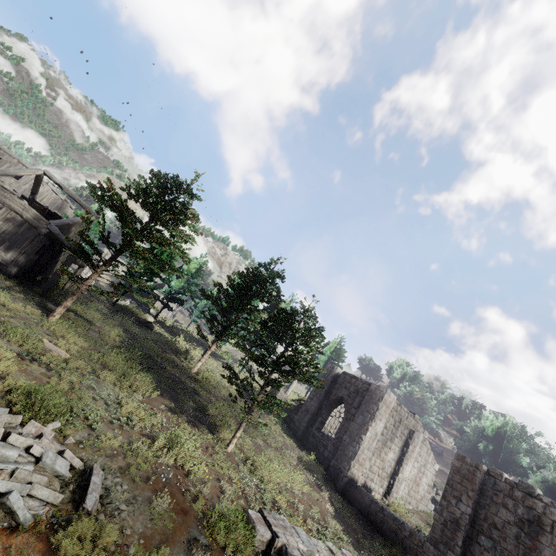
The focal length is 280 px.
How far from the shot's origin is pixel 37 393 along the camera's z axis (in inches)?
305

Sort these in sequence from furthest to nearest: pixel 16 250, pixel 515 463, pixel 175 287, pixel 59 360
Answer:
pixel 515 463 > pixel 175 287 > pixel 16 250 > pixel 59 360

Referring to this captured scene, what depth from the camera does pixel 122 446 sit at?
828cm

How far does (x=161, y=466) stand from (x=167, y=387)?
22.8 ft

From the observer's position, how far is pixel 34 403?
7773 millimetres

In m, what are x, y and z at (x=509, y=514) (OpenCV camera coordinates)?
(10.06, 10.29, 12.08)

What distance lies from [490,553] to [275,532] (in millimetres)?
10621

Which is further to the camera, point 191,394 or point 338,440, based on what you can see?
point 338,440

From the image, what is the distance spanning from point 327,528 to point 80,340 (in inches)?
536

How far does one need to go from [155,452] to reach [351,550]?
372 inches

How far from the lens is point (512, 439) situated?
140 ft

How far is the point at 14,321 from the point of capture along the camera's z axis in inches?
440

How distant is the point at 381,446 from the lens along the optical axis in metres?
19.2

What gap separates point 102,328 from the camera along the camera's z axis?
18062 mm

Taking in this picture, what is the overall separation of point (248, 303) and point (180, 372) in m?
7.46

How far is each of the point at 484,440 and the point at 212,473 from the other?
54670 mm

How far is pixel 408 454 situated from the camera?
20.3 meters

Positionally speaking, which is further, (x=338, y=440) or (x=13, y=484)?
(x=338, y=440)

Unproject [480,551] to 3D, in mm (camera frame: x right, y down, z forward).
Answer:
(8768, 11809, 12016)

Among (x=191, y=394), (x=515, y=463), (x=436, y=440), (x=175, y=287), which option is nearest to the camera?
(x=191, y=394)

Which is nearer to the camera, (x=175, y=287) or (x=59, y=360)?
(x=59, y=360)

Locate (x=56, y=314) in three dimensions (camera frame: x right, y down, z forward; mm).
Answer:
(-11116, 1849, 13922)

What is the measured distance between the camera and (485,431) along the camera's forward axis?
4644cm
